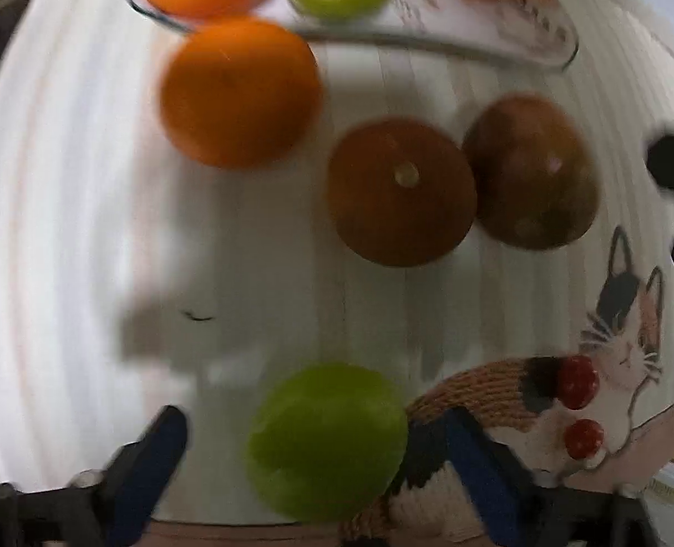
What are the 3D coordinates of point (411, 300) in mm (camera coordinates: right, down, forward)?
(32, 11, 144)

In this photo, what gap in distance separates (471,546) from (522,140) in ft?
0.699

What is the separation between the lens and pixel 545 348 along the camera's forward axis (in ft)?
0.504

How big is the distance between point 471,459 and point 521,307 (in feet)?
0.314

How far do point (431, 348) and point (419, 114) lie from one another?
0.111 metres

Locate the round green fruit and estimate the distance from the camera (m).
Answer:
[328, 440], 0.094 m

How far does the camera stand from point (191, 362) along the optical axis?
0.424 feet

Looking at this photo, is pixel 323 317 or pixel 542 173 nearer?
pixel 542 173

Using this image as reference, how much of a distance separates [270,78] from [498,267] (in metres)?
0.128

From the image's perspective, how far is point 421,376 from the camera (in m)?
0.143

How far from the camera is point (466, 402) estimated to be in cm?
14.6

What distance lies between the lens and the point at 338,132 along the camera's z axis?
0.472ft

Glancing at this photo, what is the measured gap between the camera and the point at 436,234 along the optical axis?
99 mm

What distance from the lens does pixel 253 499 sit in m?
0.128

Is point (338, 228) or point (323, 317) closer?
point (338, 228)

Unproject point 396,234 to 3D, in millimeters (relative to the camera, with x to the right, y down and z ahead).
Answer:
(18, -12, 100)

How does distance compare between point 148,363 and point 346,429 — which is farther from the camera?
point 148,363

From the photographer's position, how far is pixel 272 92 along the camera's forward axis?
9.8cm
